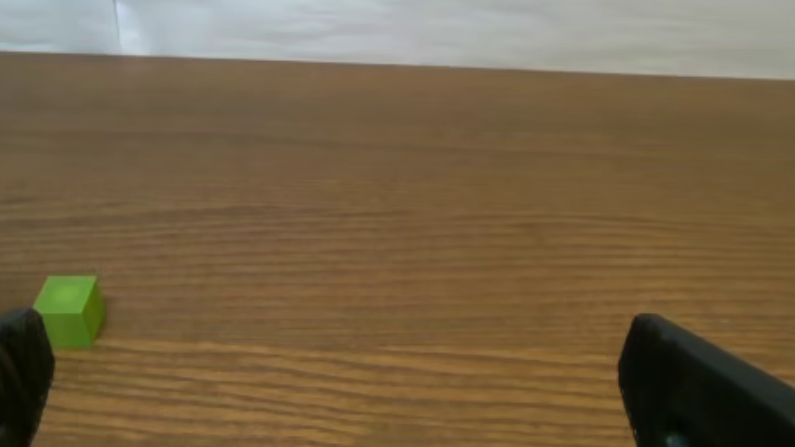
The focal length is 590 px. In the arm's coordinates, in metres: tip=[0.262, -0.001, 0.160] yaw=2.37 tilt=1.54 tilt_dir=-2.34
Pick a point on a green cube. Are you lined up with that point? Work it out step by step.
Green cube: pixel (70, 308)
Spot straight below the gripper: below the picture
Error right in the picture ≈ -0.133 m
Error up in the picture ≈ 0.145 m
Picture right, in the arm's axes = (cos(yaw), sin(yaw)) = (cos(2.37), sin(2.37)) = (-0.717, 0.697)
Picture up, in the arm's axes = (-sin(yaw), cos(yaw)) = (-0.697, -0.717)
Move = error right · picture right + error up · picture up = -0.133 · (-0.717, 0.697) + 0.145 · (-0.697, -0.717) = (-0.006, -0.197) m
New position = tip + move = (0.262, -0.001) + (-0.006, -0.197) = (0.256, -0.198) m
Length of the move = √((-0.006)² + (-0.197)²) = 0.197 m
Lined up (within 0.02 m)? 0.197 ≥ 0.02, so no
